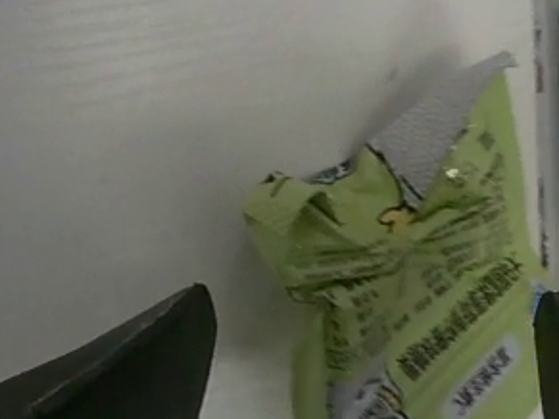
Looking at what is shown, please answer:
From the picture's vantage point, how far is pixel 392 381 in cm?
16.1

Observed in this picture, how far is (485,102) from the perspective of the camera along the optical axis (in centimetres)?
15.7

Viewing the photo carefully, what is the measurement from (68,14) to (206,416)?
0.291 ft

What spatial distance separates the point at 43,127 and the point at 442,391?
3.92 inches

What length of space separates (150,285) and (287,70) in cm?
5.3

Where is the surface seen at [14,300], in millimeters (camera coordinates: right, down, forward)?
(-49, 17, 151)

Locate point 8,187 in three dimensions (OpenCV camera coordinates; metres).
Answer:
(-0.048, -0.004, 0.146)

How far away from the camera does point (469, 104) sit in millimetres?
156

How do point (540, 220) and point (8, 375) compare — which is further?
point (540, 220)

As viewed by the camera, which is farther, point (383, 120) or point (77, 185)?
point (383, 120)

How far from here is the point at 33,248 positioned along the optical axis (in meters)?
0.150

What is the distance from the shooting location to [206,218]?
161 mm

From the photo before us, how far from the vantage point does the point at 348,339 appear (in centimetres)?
15.5

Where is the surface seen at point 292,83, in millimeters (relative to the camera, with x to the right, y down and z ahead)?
(3, -27, 161)

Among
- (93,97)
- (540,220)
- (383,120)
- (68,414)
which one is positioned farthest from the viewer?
(540,220)

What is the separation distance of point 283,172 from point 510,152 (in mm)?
52

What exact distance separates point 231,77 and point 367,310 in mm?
55

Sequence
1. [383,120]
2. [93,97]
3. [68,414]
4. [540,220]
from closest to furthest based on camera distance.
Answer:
[68,414], [93,97], [383,120], [540,220]

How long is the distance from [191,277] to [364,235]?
38 millimetres

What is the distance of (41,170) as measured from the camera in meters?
0.147

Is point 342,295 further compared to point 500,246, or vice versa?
point 500,246

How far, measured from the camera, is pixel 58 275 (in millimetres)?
153

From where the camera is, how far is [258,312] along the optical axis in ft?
0.560
